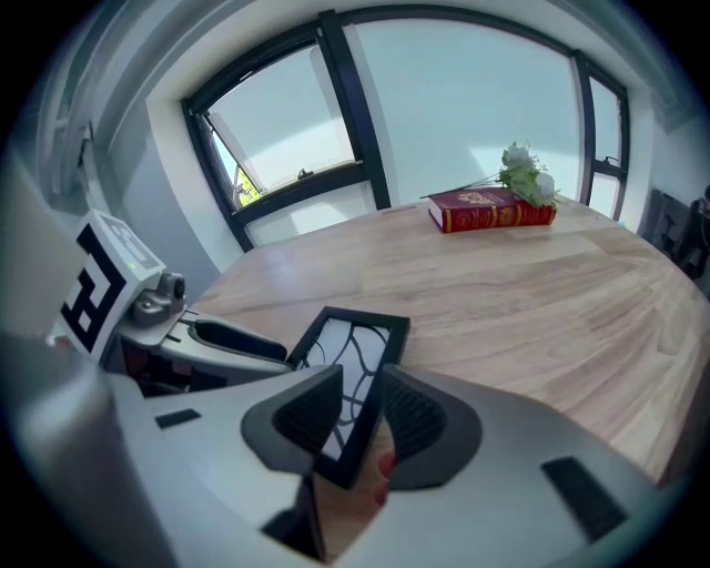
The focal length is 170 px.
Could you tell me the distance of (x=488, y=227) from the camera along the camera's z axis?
0.930 ft

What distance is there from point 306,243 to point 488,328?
1.632ft

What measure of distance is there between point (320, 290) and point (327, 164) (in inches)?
41.83

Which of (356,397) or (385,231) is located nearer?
(356,397)

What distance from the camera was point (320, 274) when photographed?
32.0 cm

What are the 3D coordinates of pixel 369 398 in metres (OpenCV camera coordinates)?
(0.009, 0.100, 0.126)

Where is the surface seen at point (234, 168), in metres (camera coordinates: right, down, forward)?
(-0.847, -0.777, 0.852)

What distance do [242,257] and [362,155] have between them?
28.32 inches

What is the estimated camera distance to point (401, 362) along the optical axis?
14.6 centimetres

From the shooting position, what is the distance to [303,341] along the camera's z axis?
179 mm

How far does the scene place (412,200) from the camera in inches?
34.46

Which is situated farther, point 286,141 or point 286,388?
point 286,141

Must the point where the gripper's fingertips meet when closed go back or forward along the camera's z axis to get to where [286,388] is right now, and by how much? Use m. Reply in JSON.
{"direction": "back", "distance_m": 0.041}

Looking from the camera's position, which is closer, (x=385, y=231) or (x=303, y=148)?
(x=385, y=231)

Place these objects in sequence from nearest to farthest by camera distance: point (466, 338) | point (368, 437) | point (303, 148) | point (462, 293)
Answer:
point (368, 437)
point (466, 338)
point (462, 293)
point (303, 148)

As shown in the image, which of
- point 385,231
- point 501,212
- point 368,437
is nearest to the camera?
point 368,437

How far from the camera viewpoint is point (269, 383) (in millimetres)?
67

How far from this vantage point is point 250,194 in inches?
40.15

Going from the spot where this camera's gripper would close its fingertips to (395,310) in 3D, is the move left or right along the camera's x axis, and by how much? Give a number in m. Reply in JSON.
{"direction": "right", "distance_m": 0.051}

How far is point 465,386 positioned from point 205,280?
48.81 inches

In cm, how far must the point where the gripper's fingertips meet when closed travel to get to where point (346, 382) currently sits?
4.5

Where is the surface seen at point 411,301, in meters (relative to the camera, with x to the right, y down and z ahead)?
(0.065, 0.024, 0.203)

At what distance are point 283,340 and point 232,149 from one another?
133.7 cm

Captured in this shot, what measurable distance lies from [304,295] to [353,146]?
0.773 meters

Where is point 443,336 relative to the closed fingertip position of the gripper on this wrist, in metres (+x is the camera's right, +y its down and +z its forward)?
(0.091, 0.002, 0.047)

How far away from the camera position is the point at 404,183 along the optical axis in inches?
32.45

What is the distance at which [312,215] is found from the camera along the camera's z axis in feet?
3.070
